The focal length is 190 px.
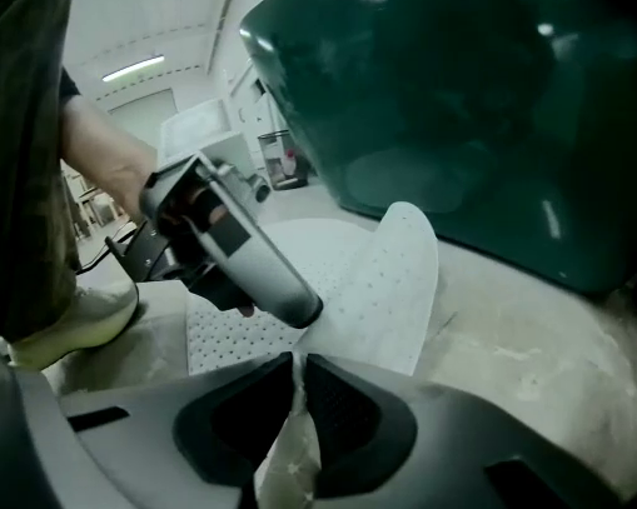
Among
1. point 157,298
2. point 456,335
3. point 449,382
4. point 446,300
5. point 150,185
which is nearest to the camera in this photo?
point 150,185

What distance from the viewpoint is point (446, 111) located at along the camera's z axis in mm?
243

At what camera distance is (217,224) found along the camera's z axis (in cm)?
11.0

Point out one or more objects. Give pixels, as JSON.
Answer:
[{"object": "strip light", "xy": [133, 68]}]

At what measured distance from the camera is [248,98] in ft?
3.55

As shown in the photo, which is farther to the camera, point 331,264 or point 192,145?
point 331,264

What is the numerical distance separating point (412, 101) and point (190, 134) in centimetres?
35.3

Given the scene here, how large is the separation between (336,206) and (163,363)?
23.87 inches

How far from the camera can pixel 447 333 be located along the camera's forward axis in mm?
212

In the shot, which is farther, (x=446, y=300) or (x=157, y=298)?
(x=157, y=298)

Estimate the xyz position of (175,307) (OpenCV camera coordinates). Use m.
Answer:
(-0.276, 0.101, 0.302)

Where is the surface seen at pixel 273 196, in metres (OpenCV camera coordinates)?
(-0.210, -0.275, 0.865)

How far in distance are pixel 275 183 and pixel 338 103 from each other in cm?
64.0

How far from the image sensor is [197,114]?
0.381ft

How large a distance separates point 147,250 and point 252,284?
9.4 cm

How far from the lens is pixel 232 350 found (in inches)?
8.34

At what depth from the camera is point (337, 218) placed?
55.1 cm

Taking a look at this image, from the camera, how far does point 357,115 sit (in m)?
0.36
